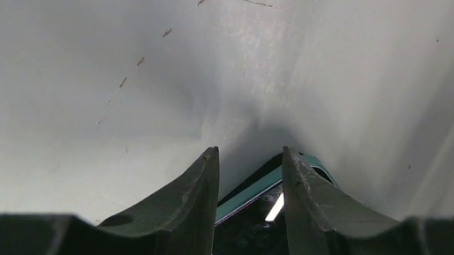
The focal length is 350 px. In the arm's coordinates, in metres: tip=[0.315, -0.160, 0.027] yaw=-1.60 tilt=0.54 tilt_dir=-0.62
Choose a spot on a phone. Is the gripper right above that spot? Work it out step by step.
Phone: pixel (250, 250)
Spot straight below the gripper: (236, 134)
Gap right in the image ≈ 0.002 m
Gap up in the image ≈ -0.063 m
Image right, in the arm's axes = (cos(yaw), sin(yaw)) = (cos(-1.60), sin(-1.60)) = (-0.029, -1.000)
Image up, in the arm's axes = (-sin(yaw), cos(yaw)) = (1.000, -0.029)
Move = gap right × image right + gap up × image up = 0.002 × (-0.029, -1.000) + (-0.063) × (1.000, -0.029) = (-0.063, 0.000) m
Target = tip + move = (0.315, -0.160) + (-0.063, 0.000) = (0.252, -0.160) m
Distance to move = √((-0.063)² + 0.000²) = 0.063 m
Lined up (within 0.02 m)? 0.063 ≥ 0.02, so no
